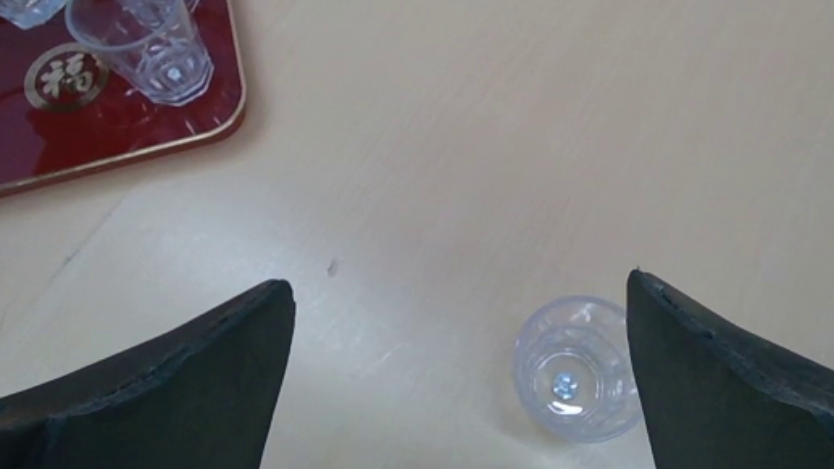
Judging by the photo, are the gripper fingertips left of the gold emblem or right of it?
Answer:
Right.
Moving left or right — which one takes the gripper away from the tray @ [49, 116]?
Answer:
Right.
